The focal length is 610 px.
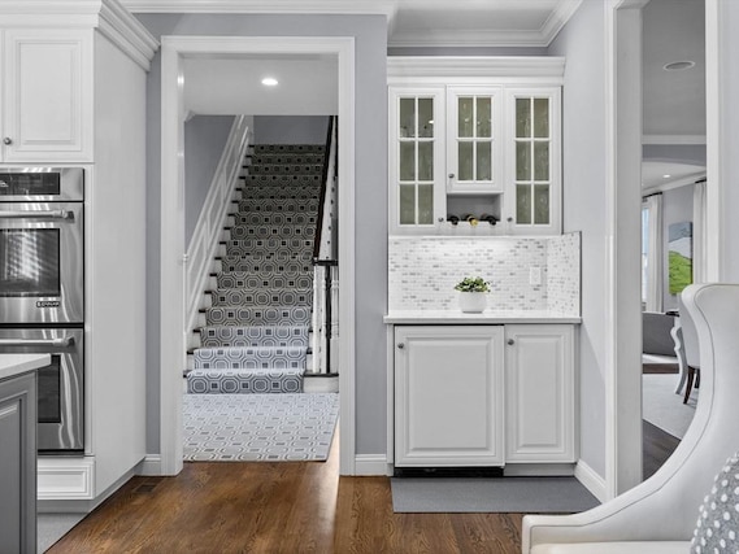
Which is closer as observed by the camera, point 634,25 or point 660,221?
point 634,25

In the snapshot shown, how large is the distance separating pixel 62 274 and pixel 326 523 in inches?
67.1

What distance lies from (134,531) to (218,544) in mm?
425

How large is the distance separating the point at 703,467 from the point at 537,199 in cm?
252

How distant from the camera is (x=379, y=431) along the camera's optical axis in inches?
137

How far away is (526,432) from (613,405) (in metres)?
0.64

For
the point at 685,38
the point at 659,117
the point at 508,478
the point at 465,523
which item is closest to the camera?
the point at 465,523

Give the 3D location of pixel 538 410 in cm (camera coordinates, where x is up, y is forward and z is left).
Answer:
(-75, 339, -95)

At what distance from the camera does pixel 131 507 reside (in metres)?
2.99

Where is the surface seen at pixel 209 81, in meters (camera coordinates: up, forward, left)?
(1.51, 4.69, 1.23)

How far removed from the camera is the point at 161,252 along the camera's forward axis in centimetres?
349

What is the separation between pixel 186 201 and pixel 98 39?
420 centimetres

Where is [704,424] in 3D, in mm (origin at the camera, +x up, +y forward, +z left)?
(-365, 1479, -827)

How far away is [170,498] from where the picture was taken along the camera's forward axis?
10.2 feet

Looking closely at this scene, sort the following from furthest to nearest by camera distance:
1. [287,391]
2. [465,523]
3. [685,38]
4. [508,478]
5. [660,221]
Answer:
[660,221]
[287,391]
[685,38]
[508,478]
[465,523]

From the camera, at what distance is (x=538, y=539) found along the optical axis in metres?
1.51

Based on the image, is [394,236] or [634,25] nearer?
[634,25]

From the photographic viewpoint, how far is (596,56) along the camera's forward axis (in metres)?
3.11

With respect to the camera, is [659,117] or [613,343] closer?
[613,343]

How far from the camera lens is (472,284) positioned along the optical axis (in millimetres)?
3650

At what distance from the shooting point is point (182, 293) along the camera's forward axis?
362 centimetres

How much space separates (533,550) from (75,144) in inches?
104

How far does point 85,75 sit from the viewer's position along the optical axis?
291cm
